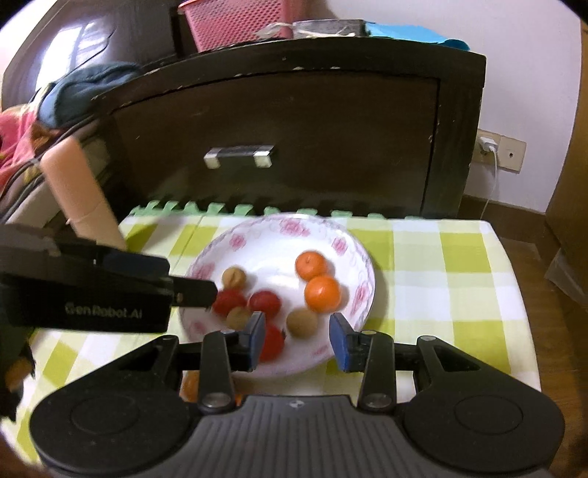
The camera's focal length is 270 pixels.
If I'm looking through this camera, how far away is the spot at (81, 365)? [cm]
Answer:
The camera is 22.7 cm from the spot at (81, 365).
Let me know the depth of the spot at (462, 66). [cm]
Answer:
Roughly 17.8 cm from the viewpoint.
how far past the spot at (232, 308) is the spot at (280, 20), depth-wise
[cm]
Answer:
My estimate is 12.4 cm.
Need the farther of the spot at (240, 292) and the spot at (224, 146) from the camera.
Answer:
the spot at (224, 146)
Tell me if the spot at (431, 45) is beyond 7.8 cm from the camera. Answer yes or no.
Answer:
Yes
Now find how far the spot at (240, 292) is from the spot at (232, 308). [cm]
Answer:
Looks like 1.8 cm.
